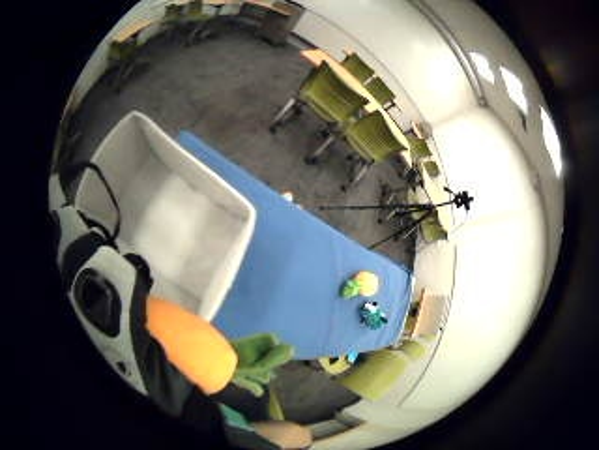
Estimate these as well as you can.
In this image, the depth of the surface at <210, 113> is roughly 41.0 inches.
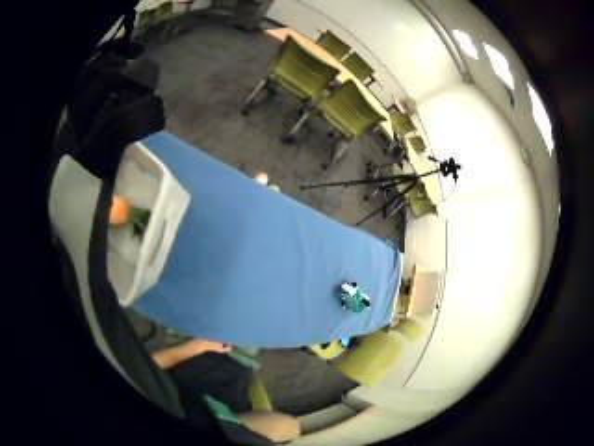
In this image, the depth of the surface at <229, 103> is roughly 43.7 inches.
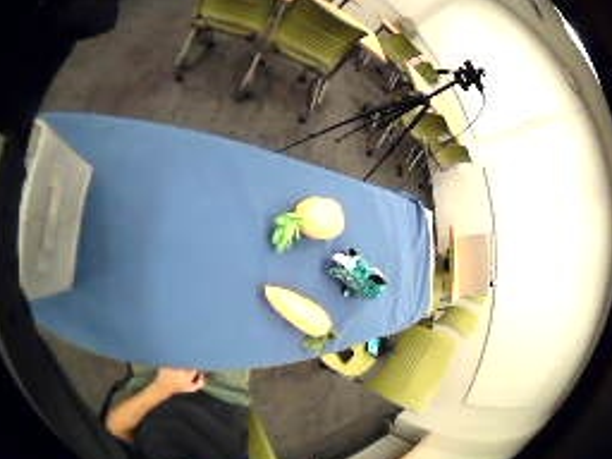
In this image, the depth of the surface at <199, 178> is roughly 11.5 inches.
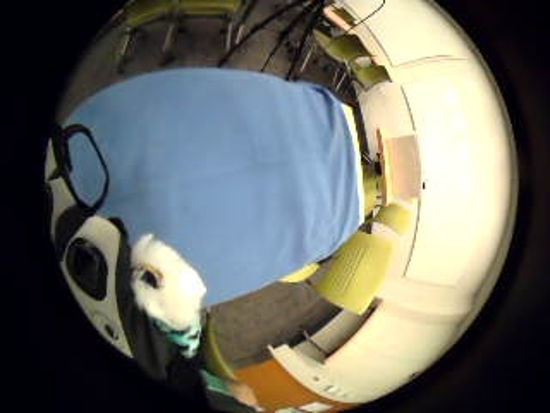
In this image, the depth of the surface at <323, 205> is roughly 12.5 inches.
